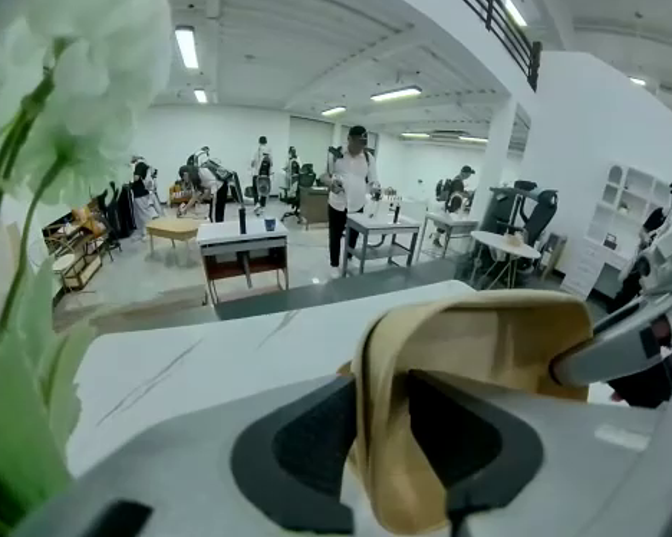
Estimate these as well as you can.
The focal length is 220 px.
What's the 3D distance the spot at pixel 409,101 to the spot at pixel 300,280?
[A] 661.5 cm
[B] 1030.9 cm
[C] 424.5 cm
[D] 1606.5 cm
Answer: C
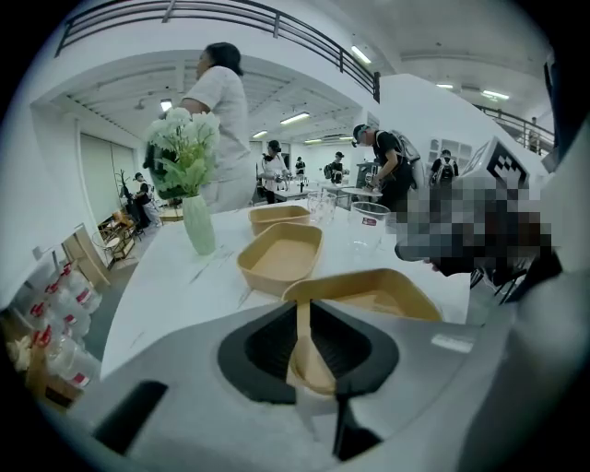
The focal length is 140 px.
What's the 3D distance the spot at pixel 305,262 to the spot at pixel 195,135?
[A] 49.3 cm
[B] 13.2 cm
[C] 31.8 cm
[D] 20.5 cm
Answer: C
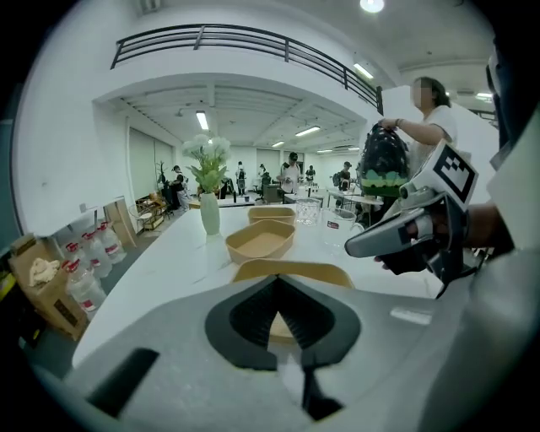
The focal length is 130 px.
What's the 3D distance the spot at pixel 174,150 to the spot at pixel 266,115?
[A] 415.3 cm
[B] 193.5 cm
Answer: A
